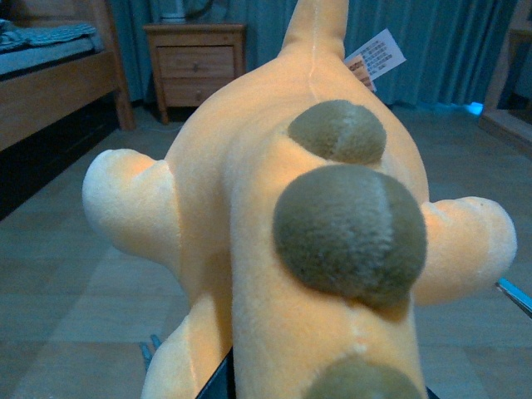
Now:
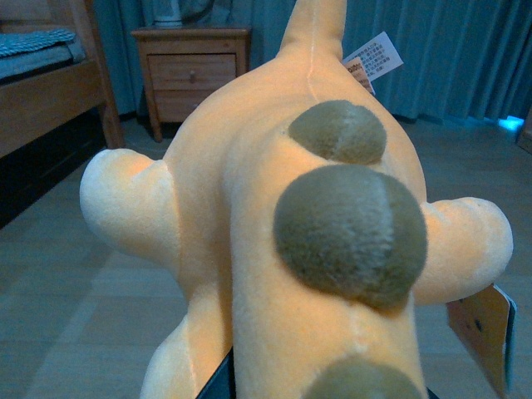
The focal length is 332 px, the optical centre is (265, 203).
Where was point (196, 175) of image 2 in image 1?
moved
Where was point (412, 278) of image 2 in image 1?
on the gripper
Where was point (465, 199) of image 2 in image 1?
moved
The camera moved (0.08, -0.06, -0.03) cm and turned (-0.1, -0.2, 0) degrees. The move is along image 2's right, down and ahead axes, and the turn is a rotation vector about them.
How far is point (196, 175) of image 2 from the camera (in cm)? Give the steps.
Same point in image 1: it moved, so can't triangulate
Depth: about 11.7 cm
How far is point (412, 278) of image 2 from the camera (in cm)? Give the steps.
Same point in image 1: it moves with the camera, so can't triangulate
Depth: about 5.8 cm
